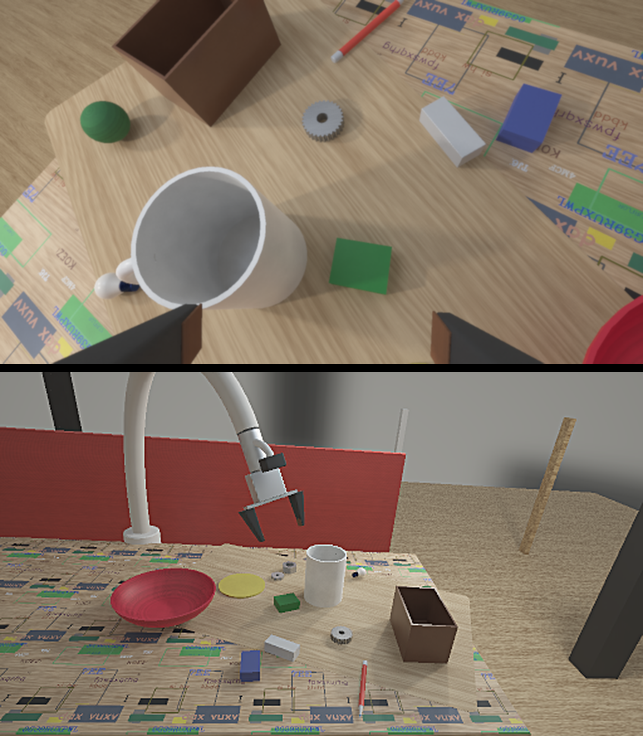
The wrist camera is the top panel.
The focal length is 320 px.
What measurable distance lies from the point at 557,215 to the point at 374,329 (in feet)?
0.558

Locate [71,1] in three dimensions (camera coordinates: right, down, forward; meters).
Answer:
(-1.512, -1.095, 1.960)

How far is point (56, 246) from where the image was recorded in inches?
12.94

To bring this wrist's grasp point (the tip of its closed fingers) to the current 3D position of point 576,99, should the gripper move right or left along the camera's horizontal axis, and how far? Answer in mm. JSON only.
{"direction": "right", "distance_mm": 227}

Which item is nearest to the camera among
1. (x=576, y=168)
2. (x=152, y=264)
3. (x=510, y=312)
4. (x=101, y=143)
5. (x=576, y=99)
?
(x=152, y=264)

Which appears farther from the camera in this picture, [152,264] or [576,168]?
[576,168]

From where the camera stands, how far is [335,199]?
0.961ft

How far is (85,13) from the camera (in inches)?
74.47

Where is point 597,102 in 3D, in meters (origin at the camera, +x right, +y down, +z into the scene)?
(0.240, -0.069, 0.281)

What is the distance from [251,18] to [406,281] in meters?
0.279

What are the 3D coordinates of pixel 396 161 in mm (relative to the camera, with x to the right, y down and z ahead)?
(68, -19, 295)

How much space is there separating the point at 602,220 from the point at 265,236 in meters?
0.257

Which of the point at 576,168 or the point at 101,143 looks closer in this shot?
the point at 576,168

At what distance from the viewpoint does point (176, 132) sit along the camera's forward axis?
1.153 ft

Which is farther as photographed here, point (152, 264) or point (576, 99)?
point (576, 99)

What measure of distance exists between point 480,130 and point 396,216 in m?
0.111

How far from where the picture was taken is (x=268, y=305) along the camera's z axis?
0.257m

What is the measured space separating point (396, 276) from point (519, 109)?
173 mm

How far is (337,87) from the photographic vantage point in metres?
0.335

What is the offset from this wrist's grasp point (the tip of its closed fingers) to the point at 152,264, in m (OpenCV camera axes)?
(-0.103, -0.003, 0.081)

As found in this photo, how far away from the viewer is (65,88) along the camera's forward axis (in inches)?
66.87

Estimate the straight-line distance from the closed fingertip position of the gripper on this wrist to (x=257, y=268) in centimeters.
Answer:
6.9

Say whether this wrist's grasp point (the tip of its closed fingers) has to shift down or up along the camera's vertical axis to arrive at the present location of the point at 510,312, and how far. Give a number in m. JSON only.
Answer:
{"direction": "down", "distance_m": 0.041}

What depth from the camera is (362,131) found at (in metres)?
0.312

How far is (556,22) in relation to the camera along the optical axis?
4.319 feet

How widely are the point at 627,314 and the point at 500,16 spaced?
0.283 meters

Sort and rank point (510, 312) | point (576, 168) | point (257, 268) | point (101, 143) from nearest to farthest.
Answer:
1. point (257, 268)
2. point (510, 312)
3. point (576, 168)
4. point (101, 143)
